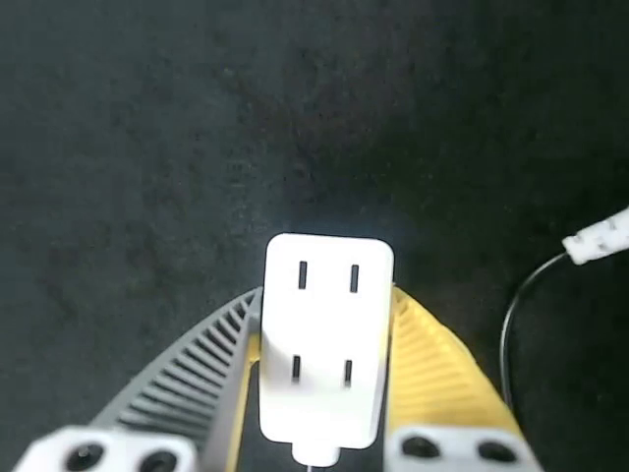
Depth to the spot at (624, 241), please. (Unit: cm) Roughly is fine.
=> 12
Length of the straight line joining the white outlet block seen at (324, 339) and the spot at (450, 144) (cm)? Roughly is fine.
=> 7
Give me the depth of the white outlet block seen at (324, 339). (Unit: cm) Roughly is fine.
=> 11
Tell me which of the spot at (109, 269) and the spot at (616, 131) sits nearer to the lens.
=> spot at (616, 131)
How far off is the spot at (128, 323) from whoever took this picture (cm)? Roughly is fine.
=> 16
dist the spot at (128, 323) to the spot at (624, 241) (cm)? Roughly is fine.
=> 16
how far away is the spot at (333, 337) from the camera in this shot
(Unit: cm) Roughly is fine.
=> 11
